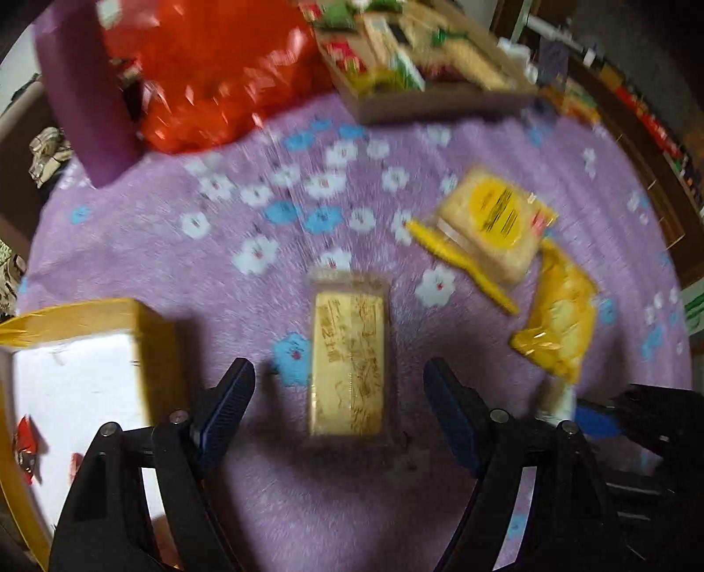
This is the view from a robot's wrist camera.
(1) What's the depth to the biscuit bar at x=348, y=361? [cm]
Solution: about 12 centimetres
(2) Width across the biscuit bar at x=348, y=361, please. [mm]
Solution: about 36 millimetres
